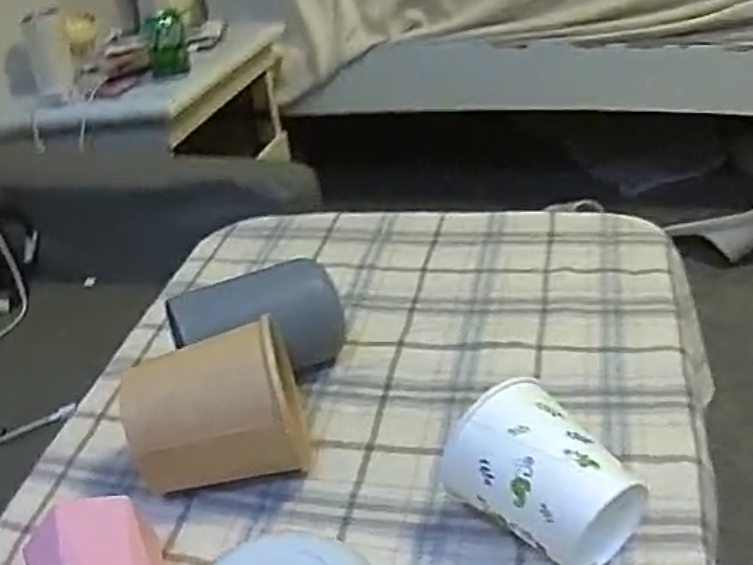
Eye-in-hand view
Prompt: If you scanned the image starting at its right edge, which would you reach last, the tan cup at (214, 407) or the white patterned cup at (543, 476)?
Response: the tan cup

Prompt: If you traced a finger across the picture starting from its left side, would it hit the tan cup at (214, 407) after the white patterned cup at (543, 476)?
Response: no

